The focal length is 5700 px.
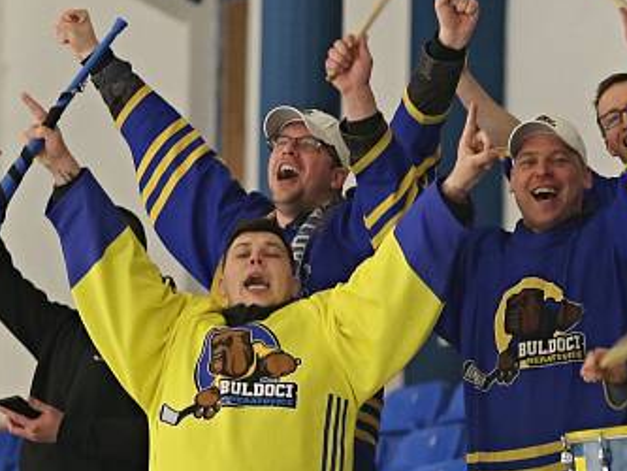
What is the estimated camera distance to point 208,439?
41.7ft

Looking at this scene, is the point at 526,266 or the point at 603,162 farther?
the point at 603,162

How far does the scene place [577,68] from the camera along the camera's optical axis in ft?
82.3

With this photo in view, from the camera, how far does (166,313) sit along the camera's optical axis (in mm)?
13362

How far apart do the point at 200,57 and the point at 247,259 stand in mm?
9979

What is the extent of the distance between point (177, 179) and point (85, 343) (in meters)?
0.76

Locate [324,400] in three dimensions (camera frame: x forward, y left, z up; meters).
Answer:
(12.78, -0.03, -0.37)

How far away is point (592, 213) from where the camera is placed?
13831 millimetres

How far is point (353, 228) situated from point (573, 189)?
894mm

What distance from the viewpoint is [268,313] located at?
13.1 meters

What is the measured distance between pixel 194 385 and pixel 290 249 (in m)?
1.23

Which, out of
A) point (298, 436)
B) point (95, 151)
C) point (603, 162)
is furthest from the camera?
point (95, 151)

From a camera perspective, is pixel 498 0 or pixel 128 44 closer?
pixel 498 0

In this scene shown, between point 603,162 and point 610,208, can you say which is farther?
point 603,162

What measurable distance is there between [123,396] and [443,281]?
156cm

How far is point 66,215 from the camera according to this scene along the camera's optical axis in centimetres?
1368

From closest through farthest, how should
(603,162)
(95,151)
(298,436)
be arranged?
(298,436), (603,162), (95,151)

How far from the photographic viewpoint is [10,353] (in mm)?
31717

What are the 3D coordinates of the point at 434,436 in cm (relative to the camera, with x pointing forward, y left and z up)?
(1961, -42, -69)

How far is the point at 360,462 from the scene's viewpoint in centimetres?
1402

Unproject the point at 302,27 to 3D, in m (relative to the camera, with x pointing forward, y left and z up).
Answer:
(22.40, 0.04, 0.82)

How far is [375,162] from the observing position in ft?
46.3

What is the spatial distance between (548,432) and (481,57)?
12.1m
